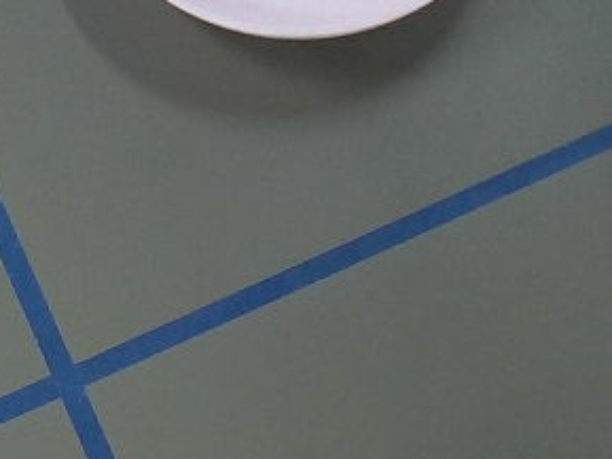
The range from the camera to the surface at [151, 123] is 431 mm.
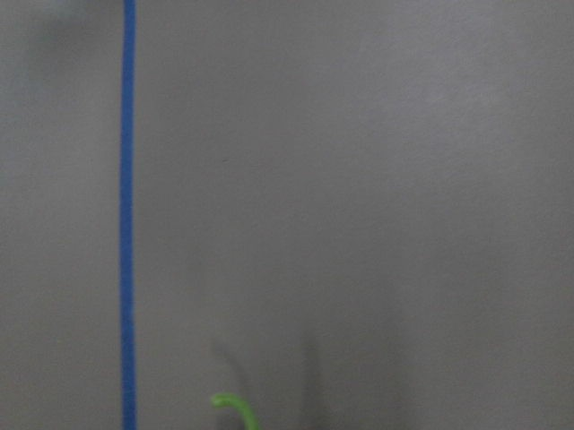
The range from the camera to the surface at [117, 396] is 271 mm.
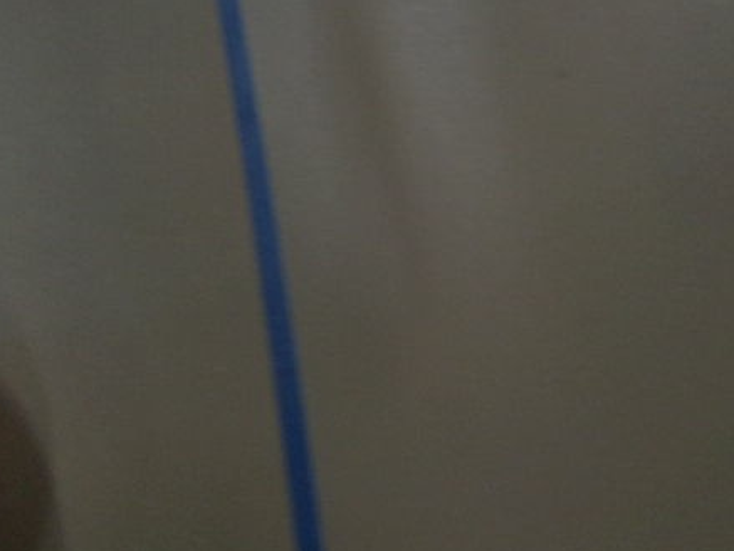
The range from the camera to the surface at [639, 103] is 274 mm.
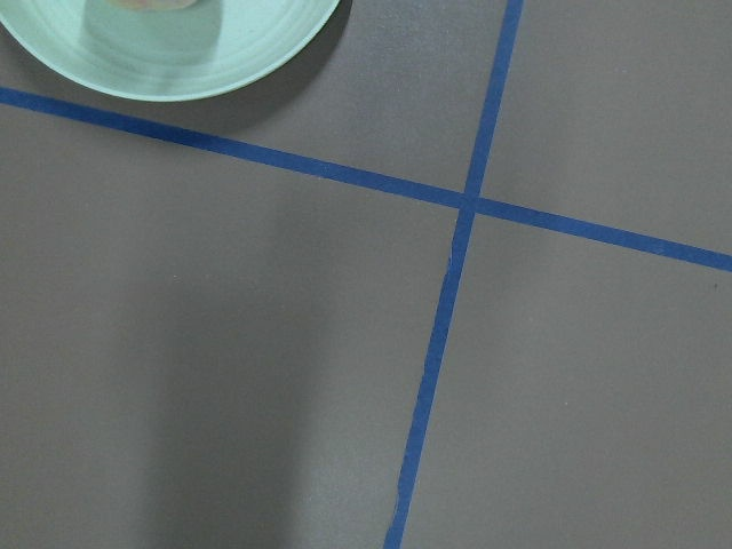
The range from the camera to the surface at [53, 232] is 321 mm.
